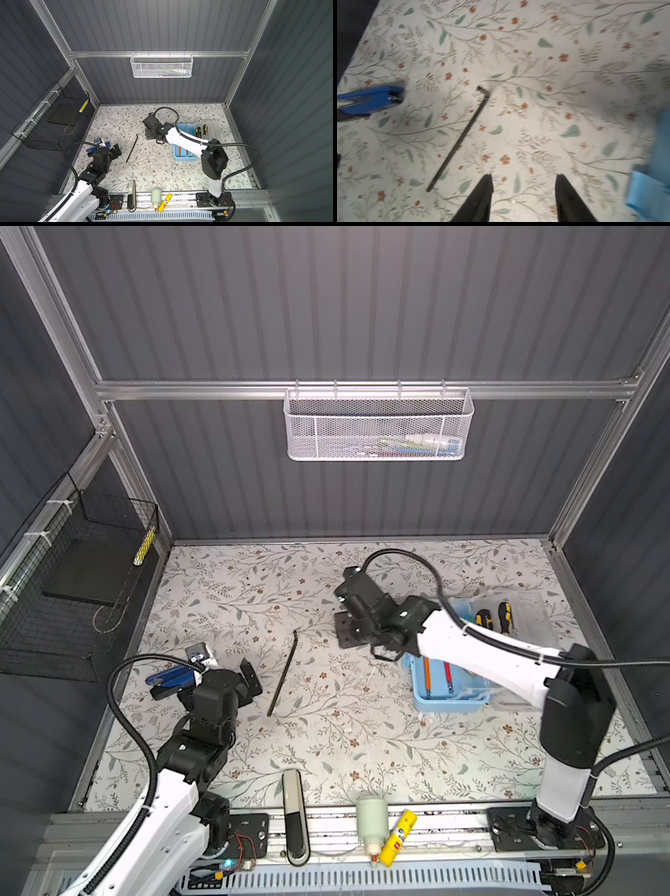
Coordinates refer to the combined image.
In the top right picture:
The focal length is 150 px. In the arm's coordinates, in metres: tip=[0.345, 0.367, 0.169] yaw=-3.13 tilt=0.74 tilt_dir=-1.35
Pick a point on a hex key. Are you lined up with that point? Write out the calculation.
Hex key: at (458, 141)
Where the gripper would land if it went straight down: (540, 156)
Gap right in the picture ~ -0.149 m
Gap up in the picture ~ 0.024 m
Picture right, in the arm's axes = (cos(yaw), sin(yaw)) = (cos(-3.13), sin(-3.13)) = (-1.000, -0.012)
Picture up, in the arm's axes = (-sin(yaw), cos(yaw)) = (0.012, -1.000)
Move = gap right * picture right + gap up * picture up = -0.149 * (-1.000, -0.012) + 0.024 * (0.012, -1.000) = (0.149, -0.022) m
Goal = tip + move = (0.345, 0.367) + (0.149, -0.022) = (0.494, 0.345) m
Length of the move = sqrt(0.149**2 + (-0.022)**2) = 0.151 m
Lined up (within 0.02 m)? 0.151 >= 0.02, so no
